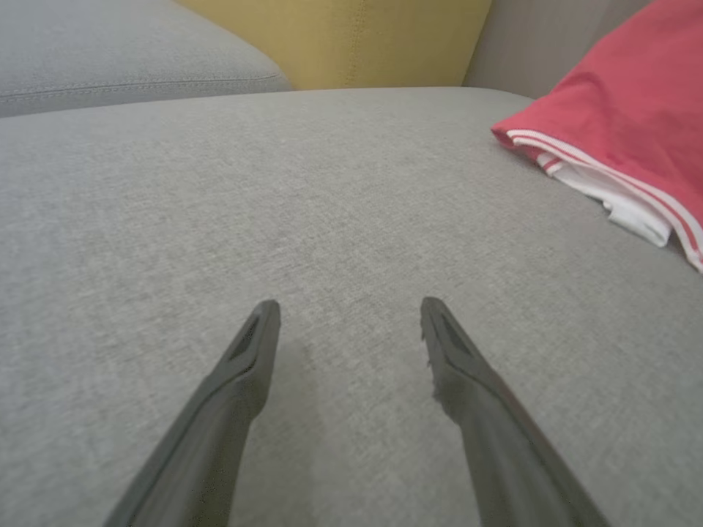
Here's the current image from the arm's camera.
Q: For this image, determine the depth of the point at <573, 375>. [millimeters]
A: ~126 mm
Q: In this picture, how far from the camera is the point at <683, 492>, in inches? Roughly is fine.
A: ~4 in
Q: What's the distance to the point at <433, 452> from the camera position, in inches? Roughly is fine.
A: ~4 in
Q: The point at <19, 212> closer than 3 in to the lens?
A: No
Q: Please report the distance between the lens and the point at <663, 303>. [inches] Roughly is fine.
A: ~7 in
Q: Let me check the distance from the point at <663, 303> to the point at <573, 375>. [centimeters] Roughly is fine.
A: ~9 cm
